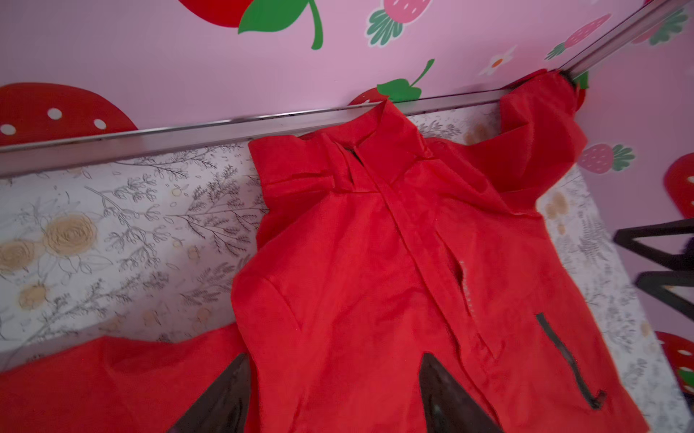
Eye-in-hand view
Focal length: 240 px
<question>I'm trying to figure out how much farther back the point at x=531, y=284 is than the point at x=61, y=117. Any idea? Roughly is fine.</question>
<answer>Roughly 155 mm.</answer>
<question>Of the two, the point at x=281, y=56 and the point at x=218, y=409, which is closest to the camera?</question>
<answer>The point at x=218, y=409 is closer.</answer>
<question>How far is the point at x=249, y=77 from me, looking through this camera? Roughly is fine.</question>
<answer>It's roughly 266 mm from the lens.</answer>
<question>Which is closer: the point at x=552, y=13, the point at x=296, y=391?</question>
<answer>The point at x=296, y=391 is nearer.</answer>
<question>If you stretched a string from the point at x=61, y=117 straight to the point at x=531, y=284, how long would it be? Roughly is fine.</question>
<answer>Somewhere around 611 mm.</answer>
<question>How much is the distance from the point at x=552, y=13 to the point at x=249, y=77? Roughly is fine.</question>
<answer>Somewhere around 439 mm.</answer>
